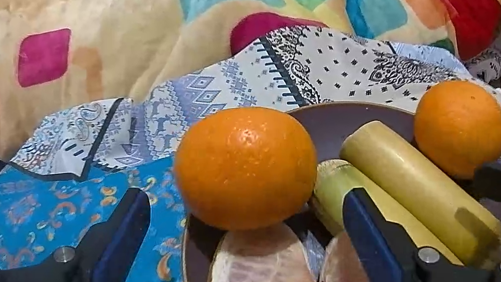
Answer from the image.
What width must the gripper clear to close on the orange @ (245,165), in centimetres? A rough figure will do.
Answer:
6
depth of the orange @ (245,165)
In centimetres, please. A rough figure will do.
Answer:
12
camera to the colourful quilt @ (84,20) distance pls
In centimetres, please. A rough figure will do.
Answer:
38
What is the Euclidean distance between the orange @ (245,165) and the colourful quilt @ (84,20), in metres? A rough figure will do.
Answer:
0.38
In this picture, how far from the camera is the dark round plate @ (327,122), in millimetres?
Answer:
201
